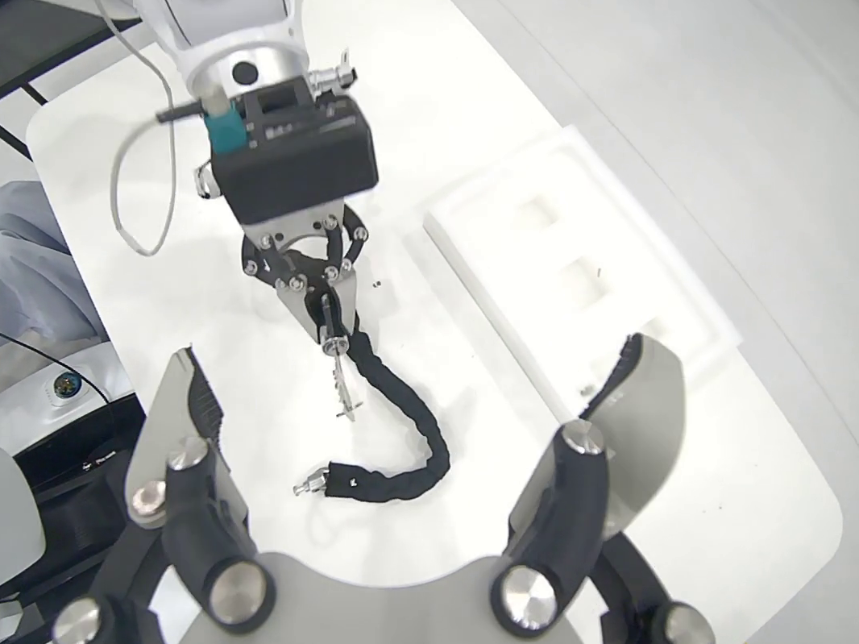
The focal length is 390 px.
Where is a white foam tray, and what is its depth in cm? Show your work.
Position in the image: (555, 249)
Endpoints: (502, 338), (658, 230)
Span in pixels = sqrt((658 - 502)^2 + (338 - 230)^2) = 190 px
Physical span: about 21.7 cm
Depth = focal length * physical span / span in pixels = 390 * 21.7 / 190 = 44.5 cm
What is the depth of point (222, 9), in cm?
21.7
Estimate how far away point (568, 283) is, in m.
0.416
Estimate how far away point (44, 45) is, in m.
0.726
